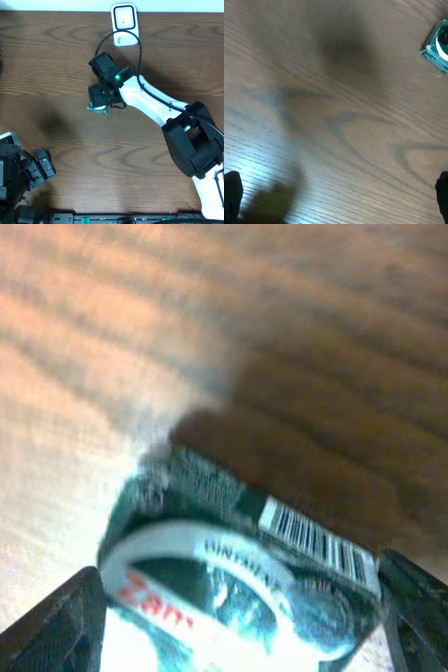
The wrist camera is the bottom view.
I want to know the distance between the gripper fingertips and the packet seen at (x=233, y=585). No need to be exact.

13 mm

